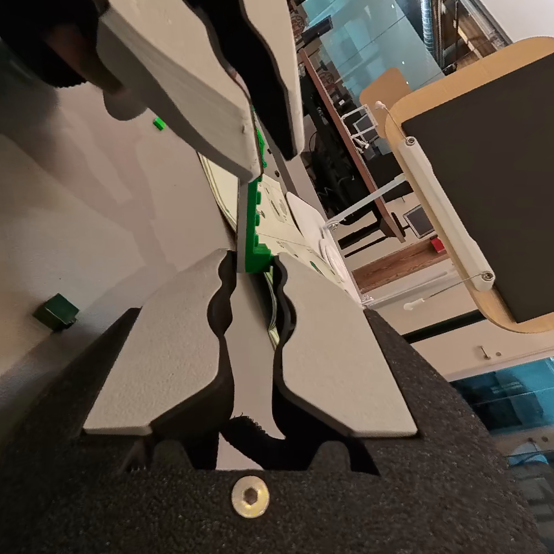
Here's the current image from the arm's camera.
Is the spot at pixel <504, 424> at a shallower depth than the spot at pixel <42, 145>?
Nope

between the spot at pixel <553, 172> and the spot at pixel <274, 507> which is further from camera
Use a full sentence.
Measured from the camera, the farther of the spot at pixel <553, 172> and the spot at pixel <274, 507> is the spot at pixel <553, 172>.

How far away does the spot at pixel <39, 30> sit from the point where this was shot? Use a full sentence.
The depth at the spot at pixel <39, 30> is 92 millimeters.

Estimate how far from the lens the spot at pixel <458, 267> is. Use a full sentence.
In this image, the depth of the spot at pixel <458, 267> is roughly 398 millimeters.

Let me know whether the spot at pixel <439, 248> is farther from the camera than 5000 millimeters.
Nope

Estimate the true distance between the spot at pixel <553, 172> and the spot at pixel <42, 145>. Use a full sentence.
The real-world distance between the spot at pixel <553, 172> and the spot at pixel <42, 145> is approximately 502 millimeters.

